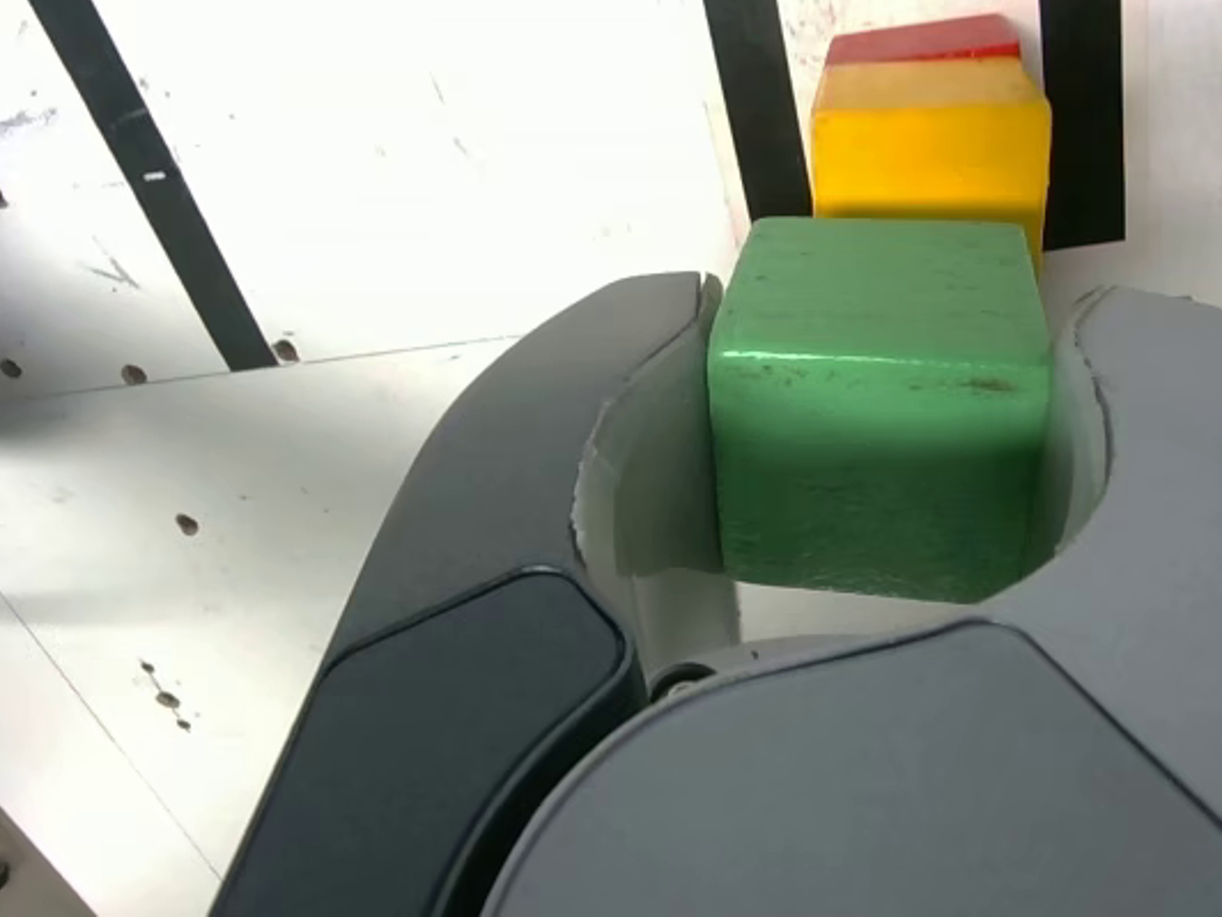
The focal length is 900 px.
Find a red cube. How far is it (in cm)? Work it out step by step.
Location: (919, 42)
Edge pixels: (829, 45), (1019, 33)
Span in the image = √((1019 - 829)² + (45 - 33)²) = 190 px
Physical span ≈ 4.4 cm
Distance = focal length · physical span / span in the image = 900 · 4.4 / 190 = 20.8 cm
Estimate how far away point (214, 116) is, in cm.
26.1
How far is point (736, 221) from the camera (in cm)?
25.1
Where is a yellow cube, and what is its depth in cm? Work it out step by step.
Location: (929, 162)
Edge pixels: (810, 145), (1048, 165)
Span in the image = √((1048 - 810)² + (165 - 145)²) = 239 px
Physical span ≈ 4.0 cm
Distance = focal length · physical span / span in the image = 900 · 4.0 / 239 = 15.1 cm
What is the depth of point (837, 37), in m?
0.221
